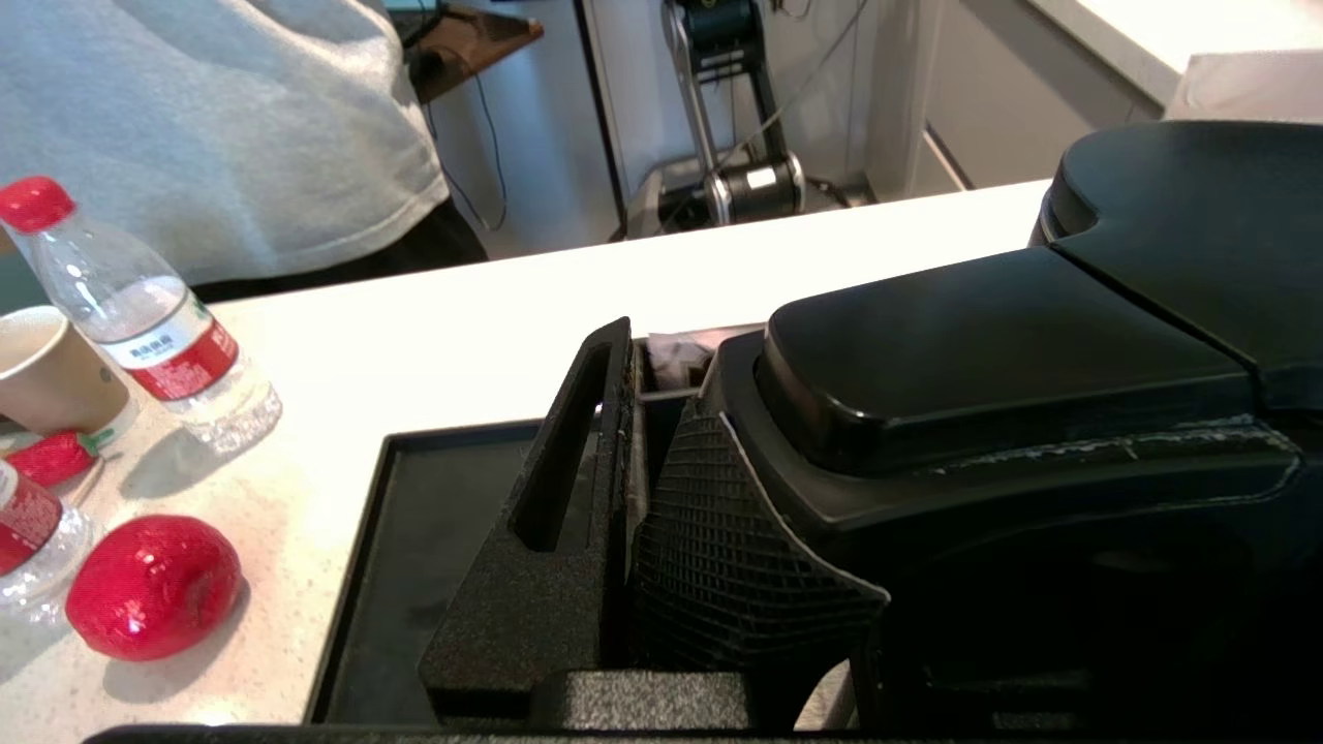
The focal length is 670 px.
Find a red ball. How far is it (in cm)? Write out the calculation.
Location: (152, 586)
Endpoints: (103, 538), (204, 638)
Apparent span = sqrt((204 - 103)^2 + (638 - 538)^2) = 142 px
Real span: about 7.8 cm
Distance = focal length * real span / apparent span = 670 * 7.8 / 142 = 36.8 cm
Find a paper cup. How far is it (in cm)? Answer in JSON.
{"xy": [48, 367], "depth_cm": 47.7}
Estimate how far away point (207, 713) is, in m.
0.370
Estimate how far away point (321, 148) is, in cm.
63.4
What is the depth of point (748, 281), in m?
0.563
